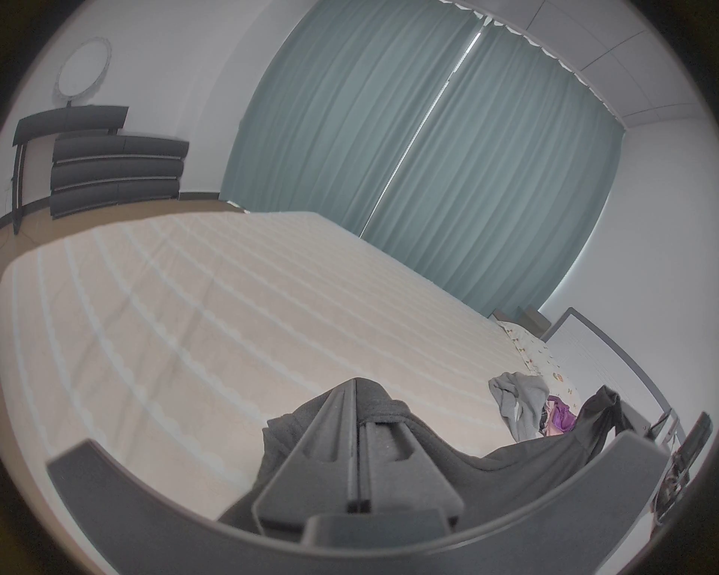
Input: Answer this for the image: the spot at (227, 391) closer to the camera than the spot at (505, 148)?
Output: Yes
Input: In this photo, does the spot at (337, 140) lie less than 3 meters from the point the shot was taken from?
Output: Yes
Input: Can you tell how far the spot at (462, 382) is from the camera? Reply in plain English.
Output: Roughly 0.440 meters from the viewpoint.
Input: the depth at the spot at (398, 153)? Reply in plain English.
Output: 1.231 meters from the camera.
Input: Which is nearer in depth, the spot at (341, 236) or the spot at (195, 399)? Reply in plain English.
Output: Should be the spot at (195, 399).
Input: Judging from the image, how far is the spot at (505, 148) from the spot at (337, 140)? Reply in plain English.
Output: roughly 1.280 meters
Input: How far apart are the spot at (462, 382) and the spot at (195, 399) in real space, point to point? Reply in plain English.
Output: I'd say 0.550 meters.
